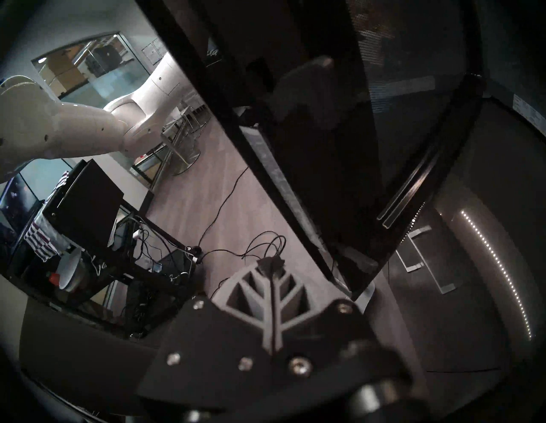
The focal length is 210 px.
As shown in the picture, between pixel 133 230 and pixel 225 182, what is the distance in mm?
1180

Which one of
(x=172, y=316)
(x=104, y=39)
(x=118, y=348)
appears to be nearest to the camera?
(x=118, y=348)

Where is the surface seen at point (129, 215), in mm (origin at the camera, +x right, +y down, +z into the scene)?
(-889, 61, 1230)

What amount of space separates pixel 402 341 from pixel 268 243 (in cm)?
92.3

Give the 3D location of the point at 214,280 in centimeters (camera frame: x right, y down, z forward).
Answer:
(-38.9, 51.5, 141.5)

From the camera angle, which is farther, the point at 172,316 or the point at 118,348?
the point at 172,316

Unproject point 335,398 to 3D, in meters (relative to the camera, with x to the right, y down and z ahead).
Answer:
(0.014, 0.043, 0.038)

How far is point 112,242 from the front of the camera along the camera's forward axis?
105.4 centimetres

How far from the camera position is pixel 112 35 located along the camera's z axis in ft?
10.13

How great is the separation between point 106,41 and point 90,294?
4.71m

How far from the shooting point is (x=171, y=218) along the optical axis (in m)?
2.25

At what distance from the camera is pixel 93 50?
276.9cm

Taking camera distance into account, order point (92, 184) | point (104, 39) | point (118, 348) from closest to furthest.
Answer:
point (118, 348), point (92, 184), point (104, 39)

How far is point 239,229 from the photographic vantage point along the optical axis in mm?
1629

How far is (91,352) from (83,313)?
1.48 metres

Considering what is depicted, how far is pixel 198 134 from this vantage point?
12.050ft

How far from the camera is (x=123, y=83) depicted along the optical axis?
3.31 metres

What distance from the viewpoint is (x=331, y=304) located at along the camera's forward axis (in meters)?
0.08

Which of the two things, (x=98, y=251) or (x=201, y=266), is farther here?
(x=201, y=266)

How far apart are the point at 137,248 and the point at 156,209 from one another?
125.2cm

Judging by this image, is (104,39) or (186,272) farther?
(104,39)

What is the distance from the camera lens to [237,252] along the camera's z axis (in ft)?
4.87

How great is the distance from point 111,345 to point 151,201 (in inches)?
120.82
